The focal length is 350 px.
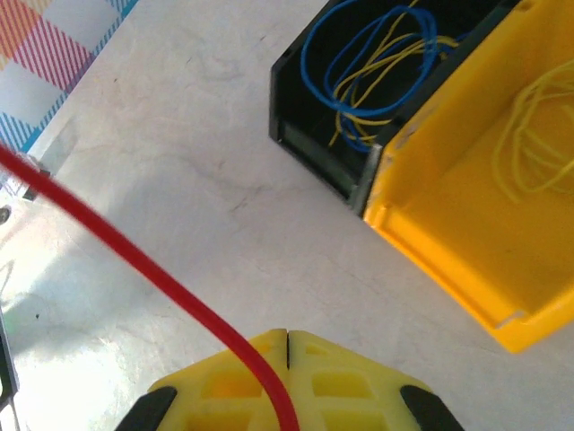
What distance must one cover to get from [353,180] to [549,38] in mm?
141

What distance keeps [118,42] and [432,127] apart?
0.558 metres

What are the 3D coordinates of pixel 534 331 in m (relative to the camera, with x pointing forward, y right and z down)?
(0.175, 0.126, 0.058)

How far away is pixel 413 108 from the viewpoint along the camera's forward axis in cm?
20.6

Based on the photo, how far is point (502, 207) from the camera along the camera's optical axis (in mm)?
235

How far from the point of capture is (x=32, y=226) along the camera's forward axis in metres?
0.528

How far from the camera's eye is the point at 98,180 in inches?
18.92

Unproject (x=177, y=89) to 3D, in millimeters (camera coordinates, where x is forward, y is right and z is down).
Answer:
(455, -137, -165)

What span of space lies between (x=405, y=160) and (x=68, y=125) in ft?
1.849

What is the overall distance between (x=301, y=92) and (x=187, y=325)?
23.8 cm

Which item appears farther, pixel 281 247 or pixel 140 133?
pixel 140 133

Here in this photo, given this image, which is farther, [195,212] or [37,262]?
[37,262]

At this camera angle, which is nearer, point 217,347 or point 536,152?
point 536,152

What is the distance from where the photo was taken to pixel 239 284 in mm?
323

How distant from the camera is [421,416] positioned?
56mm

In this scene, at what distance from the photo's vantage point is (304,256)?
0.985 feet

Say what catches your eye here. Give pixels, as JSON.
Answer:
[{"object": "red cable", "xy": [134, 260]}]

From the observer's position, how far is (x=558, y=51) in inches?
8.41
